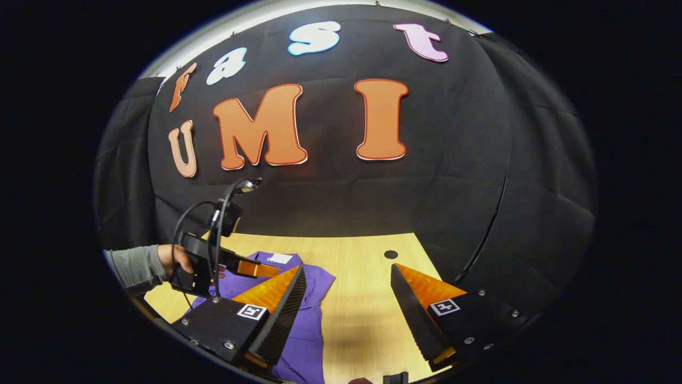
Prompt: Given the surface at (x=408, y=188) and the surface at (x=331, y=135), return the one farther from the camera.
Response: the surface at (x=408, y=188)

Prompt: Need depth of the surface at (x=364, y=98) from the camera.
Response: 43.4 centimetres

Prompt: Give me the depth of the surface at (x=378, y=74).
Response: 38.8 centimetres

Prompt: How far would I have to move to get from the surface at (x=364, y=98) to the surface at (x=378, y=74) in a straight line?
Response: 11.1 centimetres

Prompt: depth of the surface at (x=353, y=158)
Response: 54.6 centimetres

Prompt: distance from camera to the surface at (x=338, y=283)?
Response: 48.0 centimetres

Prompt: What's the depth to the surface at (x=261, y=78)?
Response: 38.5 centimetres

